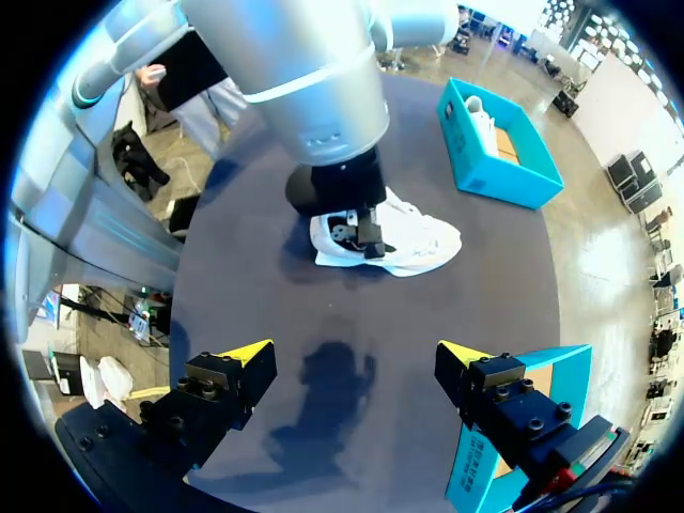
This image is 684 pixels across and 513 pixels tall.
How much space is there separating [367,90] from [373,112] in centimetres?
2.0

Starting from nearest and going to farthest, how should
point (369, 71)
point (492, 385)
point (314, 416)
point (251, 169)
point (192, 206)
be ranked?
point (492, 385) < point (369, 71) < point (314, 416) < point (251, 169) < point (192, 206)

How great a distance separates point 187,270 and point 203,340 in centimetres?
15.9

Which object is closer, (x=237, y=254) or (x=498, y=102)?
(x=237, y=254)

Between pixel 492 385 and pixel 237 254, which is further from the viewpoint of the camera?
pixel 237 254

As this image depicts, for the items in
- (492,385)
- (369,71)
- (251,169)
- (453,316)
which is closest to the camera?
(492,385)

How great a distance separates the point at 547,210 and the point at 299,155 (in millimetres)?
780

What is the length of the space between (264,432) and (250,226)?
428 millimetres

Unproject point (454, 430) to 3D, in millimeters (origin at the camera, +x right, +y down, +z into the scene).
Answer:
(204, 350, 341)

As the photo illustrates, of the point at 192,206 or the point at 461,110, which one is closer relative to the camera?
the point at 461,110

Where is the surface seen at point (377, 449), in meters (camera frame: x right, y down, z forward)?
(0.040, 0.363, 0.326)

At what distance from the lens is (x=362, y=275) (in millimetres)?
425

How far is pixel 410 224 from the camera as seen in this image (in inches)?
14.34

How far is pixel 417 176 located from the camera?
1.650 ft

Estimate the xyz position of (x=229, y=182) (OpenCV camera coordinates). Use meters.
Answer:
(-0.316, -0.200, 0.467)

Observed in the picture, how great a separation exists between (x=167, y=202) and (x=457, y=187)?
6.306 feet

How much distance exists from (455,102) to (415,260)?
0.475 m

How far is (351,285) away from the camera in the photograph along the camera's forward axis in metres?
0.417

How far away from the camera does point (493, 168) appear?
0.400 metres

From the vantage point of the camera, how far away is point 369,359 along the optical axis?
0.381 meters

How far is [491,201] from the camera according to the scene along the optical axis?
503mm

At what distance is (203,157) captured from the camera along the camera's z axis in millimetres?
1371

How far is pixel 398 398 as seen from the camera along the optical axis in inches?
14.21
